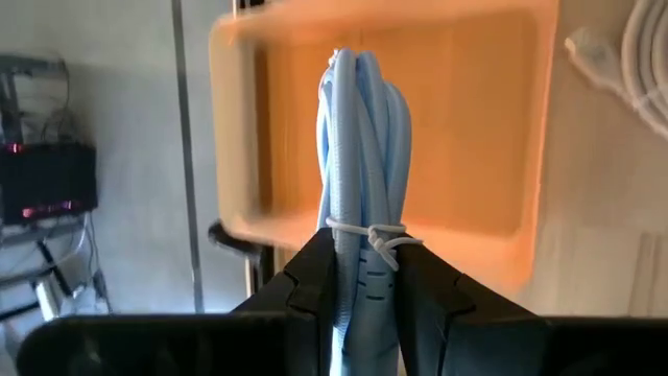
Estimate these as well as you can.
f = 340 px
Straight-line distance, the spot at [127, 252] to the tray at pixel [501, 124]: two hundred sixty-one centimetres.
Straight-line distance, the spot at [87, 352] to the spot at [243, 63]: thirty-three centimetres.
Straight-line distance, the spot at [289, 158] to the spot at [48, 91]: two hundred ninety-five centimetres.
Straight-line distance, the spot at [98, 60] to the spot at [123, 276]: one hundred forty-five centimetres.
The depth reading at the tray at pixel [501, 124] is twenty-four centimetres.
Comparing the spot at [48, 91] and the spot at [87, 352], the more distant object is the spot at [48, 91].
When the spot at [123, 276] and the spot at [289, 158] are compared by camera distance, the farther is the spot at [123, 276].
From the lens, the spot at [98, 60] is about two hundred nine centimetres away.
